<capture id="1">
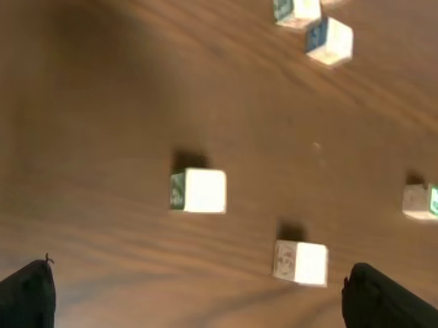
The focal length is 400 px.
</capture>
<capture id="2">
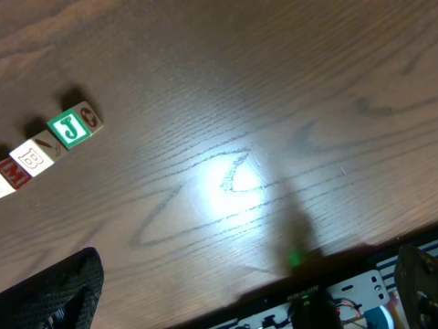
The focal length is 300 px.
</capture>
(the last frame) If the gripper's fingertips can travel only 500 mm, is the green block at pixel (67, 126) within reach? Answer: Yes.
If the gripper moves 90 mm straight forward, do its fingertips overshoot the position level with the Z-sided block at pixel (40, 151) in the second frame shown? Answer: No.
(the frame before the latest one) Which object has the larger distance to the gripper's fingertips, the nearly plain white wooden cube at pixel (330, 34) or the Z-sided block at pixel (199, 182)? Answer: nearly plain white wooden cube
